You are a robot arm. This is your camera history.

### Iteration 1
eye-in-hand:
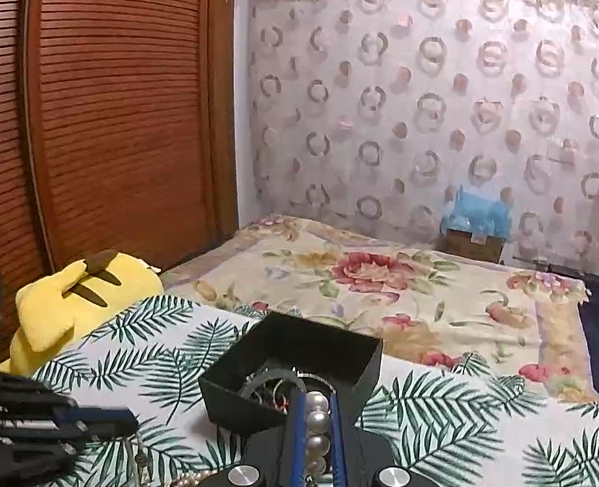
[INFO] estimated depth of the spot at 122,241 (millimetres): 1115
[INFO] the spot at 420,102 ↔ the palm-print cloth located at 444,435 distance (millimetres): 1960

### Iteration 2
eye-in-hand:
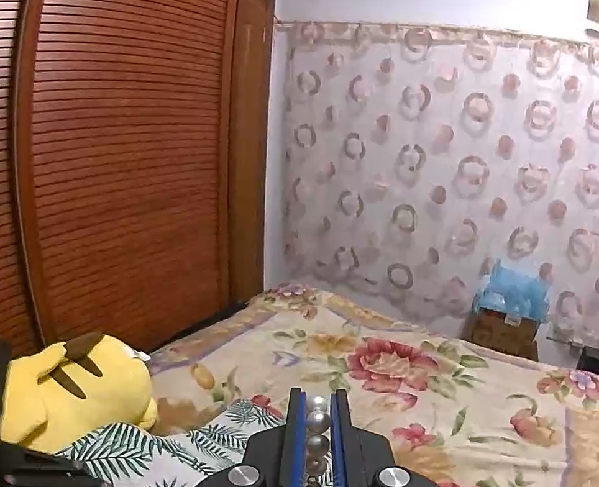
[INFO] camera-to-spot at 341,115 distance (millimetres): 2060
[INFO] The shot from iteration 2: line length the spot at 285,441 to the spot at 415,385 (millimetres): 1027
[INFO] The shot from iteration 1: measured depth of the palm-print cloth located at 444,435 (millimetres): 299
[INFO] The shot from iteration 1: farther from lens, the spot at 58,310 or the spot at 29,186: spot at 29,186
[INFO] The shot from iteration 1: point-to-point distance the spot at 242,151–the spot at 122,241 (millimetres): 1453
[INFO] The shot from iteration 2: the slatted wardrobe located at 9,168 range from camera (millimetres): 700
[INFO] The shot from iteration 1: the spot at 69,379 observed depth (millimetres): 384
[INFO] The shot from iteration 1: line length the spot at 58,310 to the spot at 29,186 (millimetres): 408
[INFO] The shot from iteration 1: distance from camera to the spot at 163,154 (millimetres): 1226
